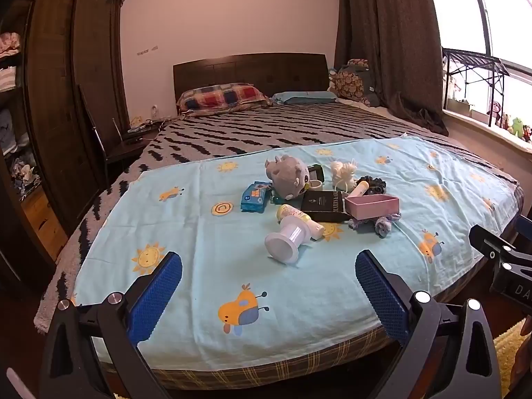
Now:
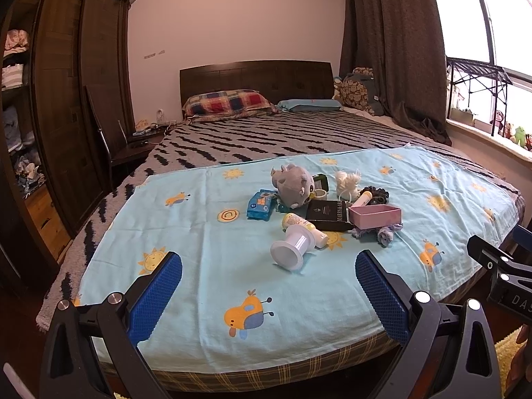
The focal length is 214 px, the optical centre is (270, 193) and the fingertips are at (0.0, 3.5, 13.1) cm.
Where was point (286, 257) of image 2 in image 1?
[281, 249]
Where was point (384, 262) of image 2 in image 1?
[383, 255]
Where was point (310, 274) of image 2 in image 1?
[306, 266]
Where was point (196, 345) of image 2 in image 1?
[191, 342]
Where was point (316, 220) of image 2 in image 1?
[312, 211]
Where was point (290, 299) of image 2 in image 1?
[286, 293]
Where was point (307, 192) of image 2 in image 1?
[301, 182]
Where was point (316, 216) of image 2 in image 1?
[312, 207]
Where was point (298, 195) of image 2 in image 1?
[293, 185]
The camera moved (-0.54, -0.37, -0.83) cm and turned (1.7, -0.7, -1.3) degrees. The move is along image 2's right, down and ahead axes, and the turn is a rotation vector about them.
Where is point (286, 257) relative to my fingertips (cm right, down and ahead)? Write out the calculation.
Match in image 1: (281, 249)
Lens distortion: small
Without the rotation = (281, 249) rotated by (-1.7, 0.7, 1.3) degrees = (282, 256)
Parallax in x = 282 - 286 = -4 px, too small to triangulate
Estimated depth ≈ 27.4 cm
Right of the camera ≈ 2.2 cm
Down from the camera ≈ 8.5 cm
From the fingertips = (right, down, depth) - fingertips = (2.2, 8.5, 27.4) - (0.0, 3.5, 13.1) = (2.2, 5.0, 14.3) cm
Between the fingers? no
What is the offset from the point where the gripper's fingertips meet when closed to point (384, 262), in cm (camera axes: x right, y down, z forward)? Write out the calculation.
Match in image 1: (383, 255)
Lens distortion: too large to triangulate
Estimated depth ≈ 26.8 cm
Right of the camera ≈ 16.6 cm
Down from the camera ≈ 10.1 cm
From the fingertips = (right, down, depth) - fingertips = (16.6, 10.1, 26.8) - (0.0, 3.5, 13.1) = (16.6, 6.6, 13.7) cm
Between the fingers? no
